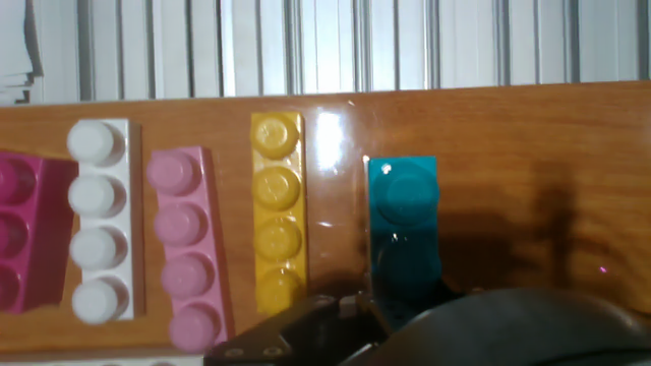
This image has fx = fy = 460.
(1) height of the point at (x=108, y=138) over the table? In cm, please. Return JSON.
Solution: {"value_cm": 3.7}
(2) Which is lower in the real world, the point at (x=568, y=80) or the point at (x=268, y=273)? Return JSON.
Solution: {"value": "point at (x=568, y=80)"}
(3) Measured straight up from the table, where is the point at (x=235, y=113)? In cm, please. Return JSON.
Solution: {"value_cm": 0.0}
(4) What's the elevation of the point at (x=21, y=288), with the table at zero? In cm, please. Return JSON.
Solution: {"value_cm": 3.9}
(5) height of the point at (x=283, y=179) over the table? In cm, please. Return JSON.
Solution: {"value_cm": 3.7}
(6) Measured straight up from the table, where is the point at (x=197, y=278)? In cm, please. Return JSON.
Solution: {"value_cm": 3.8}
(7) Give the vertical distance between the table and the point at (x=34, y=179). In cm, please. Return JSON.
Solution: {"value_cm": 4.0}
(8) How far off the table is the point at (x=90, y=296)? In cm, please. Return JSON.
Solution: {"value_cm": 3.8}
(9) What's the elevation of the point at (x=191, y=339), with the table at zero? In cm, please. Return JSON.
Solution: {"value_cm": 3.7}
